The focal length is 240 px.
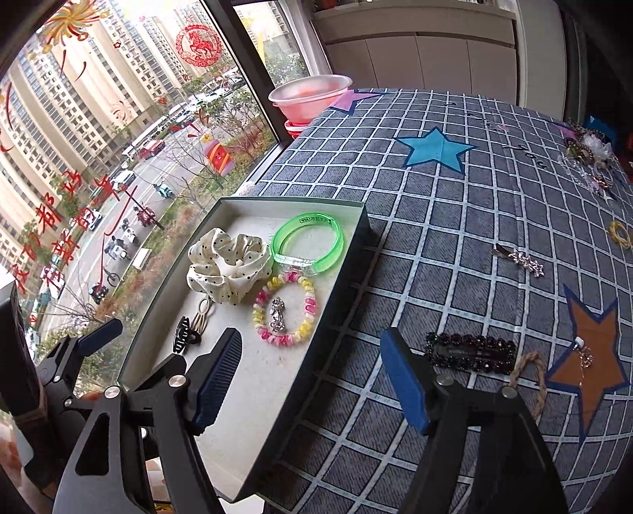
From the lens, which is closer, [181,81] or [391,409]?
[391,409]

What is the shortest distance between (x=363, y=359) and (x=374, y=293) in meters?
0.061

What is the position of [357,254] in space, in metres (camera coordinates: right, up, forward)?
(0.046, 0.015, 0.230)

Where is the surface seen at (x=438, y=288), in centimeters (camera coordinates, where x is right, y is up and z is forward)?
(11.5, -1.6, 19.5)

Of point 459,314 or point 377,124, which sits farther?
point 377,124

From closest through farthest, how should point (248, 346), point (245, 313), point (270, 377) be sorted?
point (270, 377)
point (248, 346)
point (245, 313)

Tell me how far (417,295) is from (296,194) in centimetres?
21.3

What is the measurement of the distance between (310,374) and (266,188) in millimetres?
282

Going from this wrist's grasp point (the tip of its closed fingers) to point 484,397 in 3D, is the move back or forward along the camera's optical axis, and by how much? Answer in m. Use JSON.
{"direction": "back", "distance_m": 0.067}

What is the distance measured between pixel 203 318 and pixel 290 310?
4.08 inches

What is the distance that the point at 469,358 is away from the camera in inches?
5.91

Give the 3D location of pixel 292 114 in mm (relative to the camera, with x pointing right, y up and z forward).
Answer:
(-80, 717, 951)

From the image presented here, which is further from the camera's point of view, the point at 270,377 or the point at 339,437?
the point at 270,377

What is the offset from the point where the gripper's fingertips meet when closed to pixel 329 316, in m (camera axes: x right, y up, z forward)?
(0.015, -0.001, 0.066)

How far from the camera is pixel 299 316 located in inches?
8.71

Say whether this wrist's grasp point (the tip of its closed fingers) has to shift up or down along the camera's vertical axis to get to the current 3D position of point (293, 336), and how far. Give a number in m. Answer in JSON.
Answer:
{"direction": "down", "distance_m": 0.021}

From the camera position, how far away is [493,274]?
0.592ft

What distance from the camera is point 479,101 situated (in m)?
0.342

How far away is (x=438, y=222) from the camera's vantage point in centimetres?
23.0

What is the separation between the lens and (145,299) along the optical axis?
0.813 metres

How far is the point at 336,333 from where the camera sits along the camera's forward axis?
0.206 metres

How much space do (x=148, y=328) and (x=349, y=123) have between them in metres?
0.477

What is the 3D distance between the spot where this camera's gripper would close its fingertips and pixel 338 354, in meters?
0.078

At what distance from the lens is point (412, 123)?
13.67 inches

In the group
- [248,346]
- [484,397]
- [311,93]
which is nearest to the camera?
[484,397]

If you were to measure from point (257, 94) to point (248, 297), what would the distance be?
1.235m

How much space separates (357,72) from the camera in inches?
43.52
